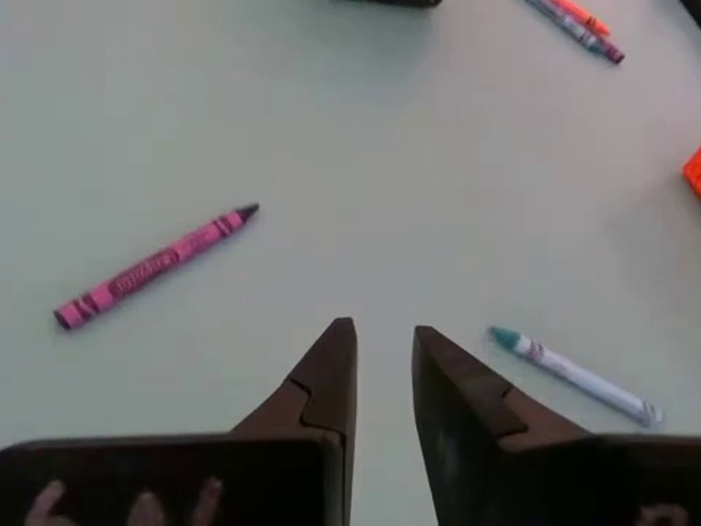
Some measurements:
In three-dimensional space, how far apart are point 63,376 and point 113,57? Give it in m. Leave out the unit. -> 0.160
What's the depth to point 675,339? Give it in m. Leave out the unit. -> 0.243
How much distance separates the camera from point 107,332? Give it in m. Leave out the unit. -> 0.168
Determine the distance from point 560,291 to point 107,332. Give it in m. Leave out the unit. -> 0.206
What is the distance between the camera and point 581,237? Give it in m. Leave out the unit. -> 0.265
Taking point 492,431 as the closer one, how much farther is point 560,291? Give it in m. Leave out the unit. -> 0.178
